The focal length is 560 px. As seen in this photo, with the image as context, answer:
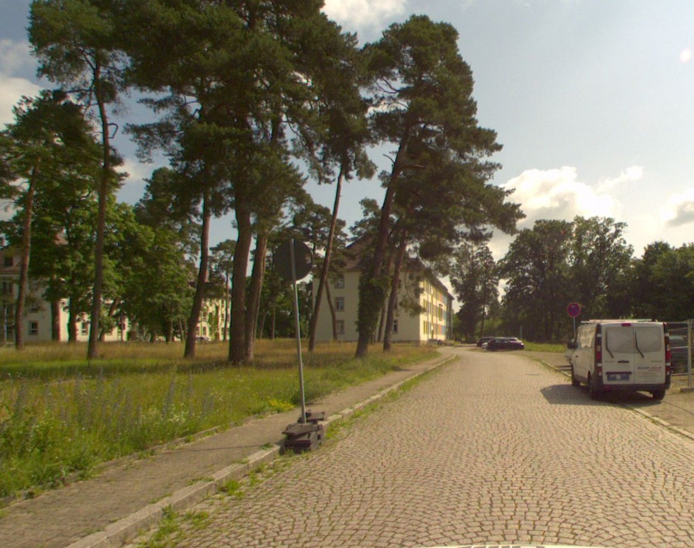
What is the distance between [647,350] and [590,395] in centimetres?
192

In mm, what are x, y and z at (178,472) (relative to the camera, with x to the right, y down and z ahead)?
(-1723, 2138, 6493)

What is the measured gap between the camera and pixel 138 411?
7.65 m

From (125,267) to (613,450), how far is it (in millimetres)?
59380

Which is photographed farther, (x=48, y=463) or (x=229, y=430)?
(x=229, y=430)

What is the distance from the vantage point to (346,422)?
33.7 ft

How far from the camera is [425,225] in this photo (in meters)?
25.0

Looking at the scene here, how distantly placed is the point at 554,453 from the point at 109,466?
5.09m

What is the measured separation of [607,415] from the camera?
9.38 metres

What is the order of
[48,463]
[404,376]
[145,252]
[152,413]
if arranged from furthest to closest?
1. [145,252]
2. [404,376]
3. [152,413]
4. [48,463]

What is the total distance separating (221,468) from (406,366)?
68.0 ft

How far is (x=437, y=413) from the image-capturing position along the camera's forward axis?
10.4 meters

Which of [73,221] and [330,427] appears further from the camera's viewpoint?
[73,221]

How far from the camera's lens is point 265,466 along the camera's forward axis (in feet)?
23.3

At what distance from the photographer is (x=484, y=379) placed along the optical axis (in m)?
17.9

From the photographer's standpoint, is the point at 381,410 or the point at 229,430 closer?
the point at 229,430

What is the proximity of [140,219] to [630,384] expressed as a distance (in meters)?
59.8

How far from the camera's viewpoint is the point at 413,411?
10.9m

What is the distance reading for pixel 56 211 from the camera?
5717 centimetres

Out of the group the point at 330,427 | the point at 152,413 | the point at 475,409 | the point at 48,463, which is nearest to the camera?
the point at 48,463

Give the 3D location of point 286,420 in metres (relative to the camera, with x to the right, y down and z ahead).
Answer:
(-0.95, 2.54, 10.13)

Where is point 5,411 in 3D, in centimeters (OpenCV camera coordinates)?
(-349, 151, 702)

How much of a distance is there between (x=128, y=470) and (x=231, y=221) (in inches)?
648
